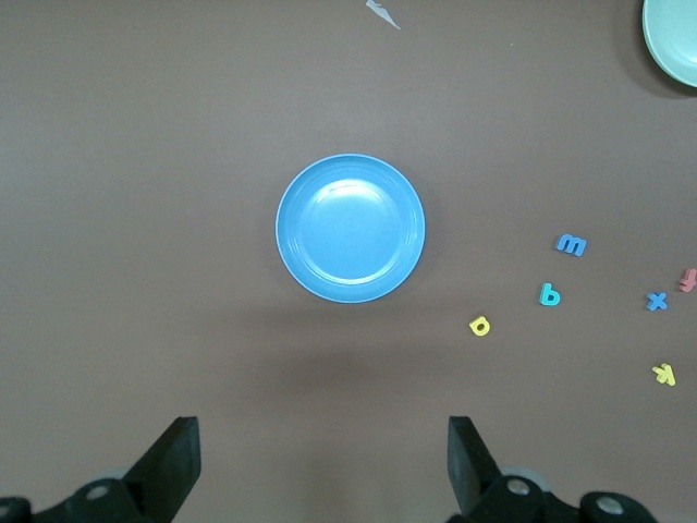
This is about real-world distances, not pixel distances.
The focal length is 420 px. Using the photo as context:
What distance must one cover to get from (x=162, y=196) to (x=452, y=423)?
54.6 centimetres

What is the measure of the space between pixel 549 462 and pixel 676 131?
1.643ft

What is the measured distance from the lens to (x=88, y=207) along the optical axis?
0.580 metres

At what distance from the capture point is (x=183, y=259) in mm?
590

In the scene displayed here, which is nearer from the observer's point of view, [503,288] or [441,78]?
[441,78]

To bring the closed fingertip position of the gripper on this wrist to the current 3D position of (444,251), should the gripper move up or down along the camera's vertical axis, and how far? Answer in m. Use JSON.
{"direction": "up", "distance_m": 0.083}

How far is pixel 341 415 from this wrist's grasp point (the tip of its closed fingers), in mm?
484

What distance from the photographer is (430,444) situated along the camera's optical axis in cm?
62.7

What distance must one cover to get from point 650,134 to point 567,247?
184mm

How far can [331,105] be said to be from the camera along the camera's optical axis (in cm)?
55.9

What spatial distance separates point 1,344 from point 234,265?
0.365m

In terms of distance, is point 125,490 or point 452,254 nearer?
point 125,490

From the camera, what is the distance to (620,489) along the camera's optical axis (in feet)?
2.084

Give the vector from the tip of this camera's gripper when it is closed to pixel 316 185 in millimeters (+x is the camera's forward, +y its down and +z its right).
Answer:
(399, -170, -37)

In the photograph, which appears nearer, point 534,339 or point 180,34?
point 180,34

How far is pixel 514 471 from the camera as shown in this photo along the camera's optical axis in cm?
63.0

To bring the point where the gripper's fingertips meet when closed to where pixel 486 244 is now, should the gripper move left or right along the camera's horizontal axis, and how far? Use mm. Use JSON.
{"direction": "right", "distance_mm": 197}

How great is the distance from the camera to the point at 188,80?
1.823 feet

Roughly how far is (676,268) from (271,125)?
0.596 m

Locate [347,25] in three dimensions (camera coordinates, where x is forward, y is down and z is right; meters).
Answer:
(0.545, -0.313, -0.005)

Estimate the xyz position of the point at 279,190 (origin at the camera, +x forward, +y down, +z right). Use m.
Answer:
(0.576, -0.104, -0.099)

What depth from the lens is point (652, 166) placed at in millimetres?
568

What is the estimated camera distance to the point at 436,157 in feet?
1.864

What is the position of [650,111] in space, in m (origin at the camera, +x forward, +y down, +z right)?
(0.558, -0.206, 0.399)

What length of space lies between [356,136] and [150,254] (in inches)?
12.95
